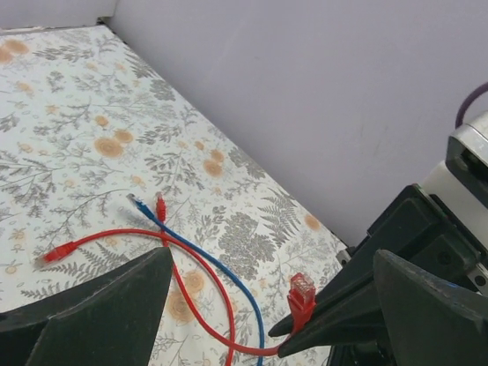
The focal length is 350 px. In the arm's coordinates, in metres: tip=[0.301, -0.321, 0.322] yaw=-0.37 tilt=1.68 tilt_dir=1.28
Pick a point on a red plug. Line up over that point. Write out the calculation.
Red plug: at (302, 288)
Spot straight below the gripper: below the picture
Offset right in the picture: about 0.035 m
Offset up in the picture: about 0.010 m
Picture right, in the arm's axes = (cos(yaw), sin(yaw)) = (cos(-0.37), sin(-0.37)) = (0.932, -0.362)
Picture up, in the arm's axes = (-sin(yaw), cos(yaw)) = (0.362, 0.932)
Move = offset right * picture right + offset up * picture up = 0.035 * (0.932, -0.362) + 0.010 * (0.362, 0.932) = (0.036, -0.003) m
Target = tip + move = (0.301, -0.321) + (0.036, -0.003) = (0.337, -0.324) m
Length of the move = sqrt(0.036^2 + (-0.003)^2) = 0.036 m
Lined up before the move (within 0.02 m)? 0.036 >= 0.02, so no
